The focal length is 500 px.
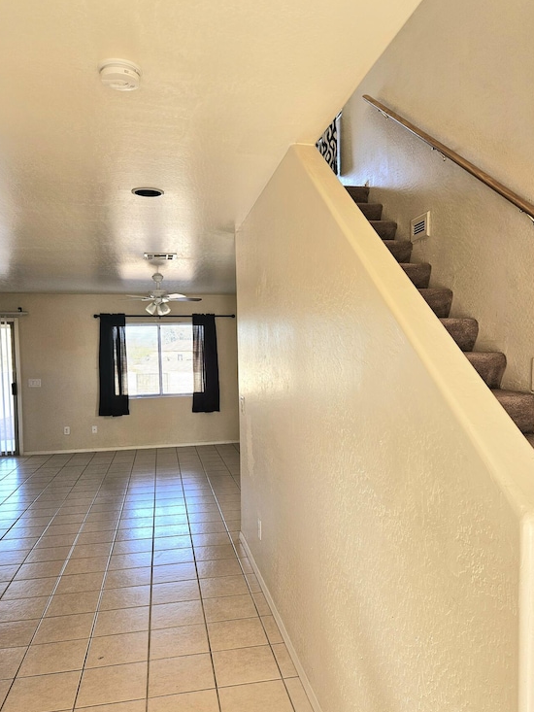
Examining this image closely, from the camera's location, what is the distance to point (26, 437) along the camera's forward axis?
757 cm

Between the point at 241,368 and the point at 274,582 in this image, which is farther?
the point at 241,368

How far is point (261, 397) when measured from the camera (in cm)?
307

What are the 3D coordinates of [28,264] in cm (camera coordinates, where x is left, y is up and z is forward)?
(238, 91, 512)

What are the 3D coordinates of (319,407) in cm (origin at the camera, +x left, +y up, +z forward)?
(-21, -20, 195)

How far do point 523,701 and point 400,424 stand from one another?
62cm

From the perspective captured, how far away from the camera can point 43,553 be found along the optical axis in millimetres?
3811

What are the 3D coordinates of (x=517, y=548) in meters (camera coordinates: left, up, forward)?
(-0.43, -0.33, 0.85)

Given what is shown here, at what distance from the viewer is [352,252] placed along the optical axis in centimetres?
156

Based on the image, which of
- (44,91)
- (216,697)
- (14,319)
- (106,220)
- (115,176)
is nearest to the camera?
(44,91)

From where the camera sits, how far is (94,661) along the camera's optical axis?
2438mm

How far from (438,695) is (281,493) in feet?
5.11

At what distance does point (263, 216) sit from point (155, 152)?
2.45ft

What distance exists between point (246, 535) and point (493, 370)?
2.23 meters

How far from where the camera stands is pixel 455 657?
1033 millimetres

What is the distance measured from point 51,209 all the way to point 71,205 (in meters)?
0.17

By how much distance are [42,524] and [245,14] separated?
4.41 meters

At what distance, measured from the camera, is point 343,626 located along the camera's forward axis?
1.71 metres

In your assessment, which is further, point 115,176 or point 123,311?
point 123,311

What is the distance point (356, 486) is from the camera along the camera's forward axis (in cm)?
159

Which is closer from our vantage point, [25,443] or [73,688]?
[73,688]

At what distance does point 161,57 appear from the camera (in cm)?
155

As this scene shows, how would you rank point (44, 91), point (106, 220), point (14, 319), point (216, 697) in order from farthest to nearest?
point (14, 319) > point (106, 220) > point (216, 697) > point (44, 91)
